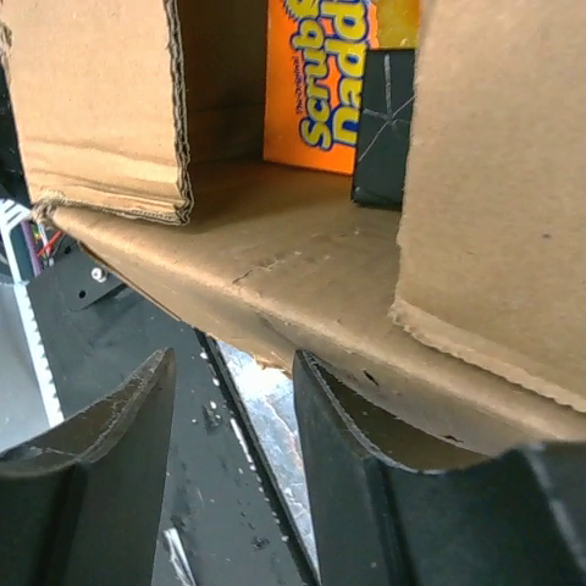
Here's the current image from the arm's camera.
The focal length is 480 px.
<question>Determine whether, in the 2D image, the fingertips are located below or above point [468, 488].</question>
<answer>Above.</answer>
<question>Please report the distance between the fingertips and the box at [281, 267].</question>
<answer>33 millimeters.</answer>
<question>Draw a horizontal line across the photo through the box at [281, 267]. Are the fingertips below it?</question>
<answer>Yes.</answer>
